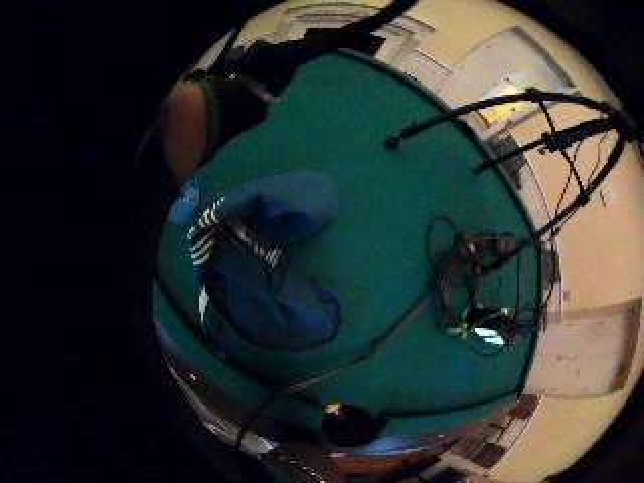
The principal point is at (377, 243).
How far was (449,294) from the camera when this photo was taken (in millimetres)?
362

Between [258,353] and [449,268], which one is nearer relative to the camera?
[258,353]

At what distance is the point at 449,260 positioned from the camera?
1.153ft

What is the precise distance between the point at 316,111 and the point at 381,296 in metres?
0.48

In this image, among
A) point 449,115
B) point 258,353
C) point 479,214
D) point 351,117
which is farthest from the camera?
point 479,214

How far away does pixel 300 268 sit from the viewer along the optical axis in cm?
24.3

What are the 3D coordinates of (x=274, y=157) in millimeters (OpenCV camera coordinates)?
(-209, -174, 261)

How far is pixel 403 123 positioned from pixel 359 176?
0.31 metres

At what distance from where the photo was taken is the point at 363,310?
0.877 feet

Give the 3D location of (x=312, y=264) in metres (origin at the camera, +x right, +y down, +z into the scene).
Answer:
(-0.105, 0.034, 0.253)

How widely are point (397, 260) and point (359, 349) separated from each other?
182 mm

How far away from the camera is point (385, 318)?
0.28 metres

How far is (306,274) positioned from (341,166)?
9.03 inches

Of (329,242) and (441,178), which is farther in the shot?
(441,178)

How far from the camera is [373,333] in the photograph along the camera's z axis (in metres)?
0.26

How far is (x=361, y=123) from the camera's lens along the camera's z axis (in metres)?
0.38

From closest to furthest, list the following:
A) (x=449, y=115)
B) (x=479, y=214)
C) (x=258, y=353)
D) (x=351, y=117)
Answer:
(x=258, y=353) < (x=449, y=115) < (x=351, y=117) < (x=479, y=214)

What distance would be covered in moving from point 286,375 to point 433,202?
19.35 inches

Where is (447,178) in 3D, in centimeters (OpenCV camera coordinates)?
(22.2, -20.8, 46.5)

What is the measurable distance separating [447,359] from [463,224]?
0.37 metres

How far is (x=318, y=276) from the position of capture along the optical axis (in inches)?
9.91

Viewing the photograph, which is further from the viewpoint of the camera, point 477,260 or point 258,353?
point 477,260

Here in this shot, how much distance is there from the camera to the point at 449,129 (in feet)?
1.97
